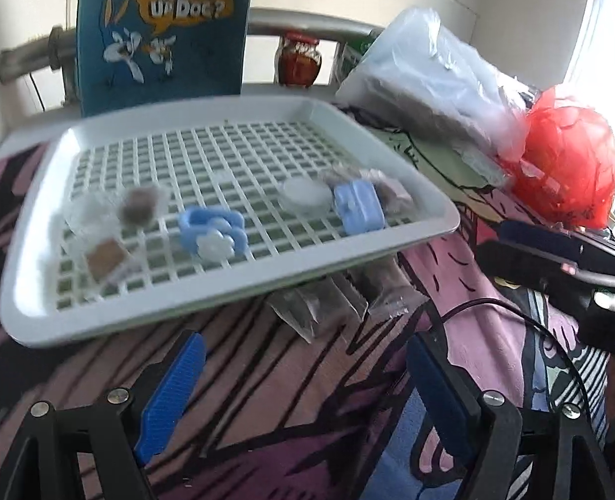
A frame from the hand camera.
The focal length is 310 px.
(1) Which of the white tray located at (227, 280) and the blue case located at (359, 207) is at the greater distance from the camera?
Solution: The blue case is farther.
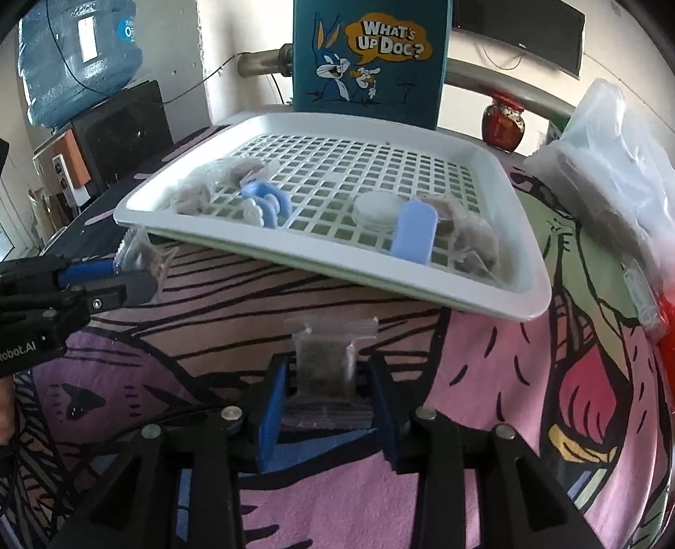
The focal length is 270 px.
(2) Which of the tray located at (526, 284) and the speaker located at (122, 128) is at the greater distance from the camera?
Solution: The speaker is farther.
